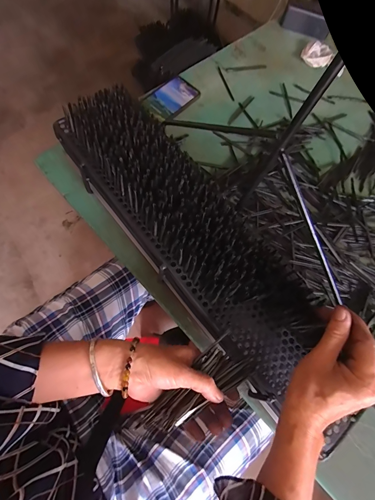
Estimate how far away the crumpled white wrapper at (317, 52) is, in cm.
67.5
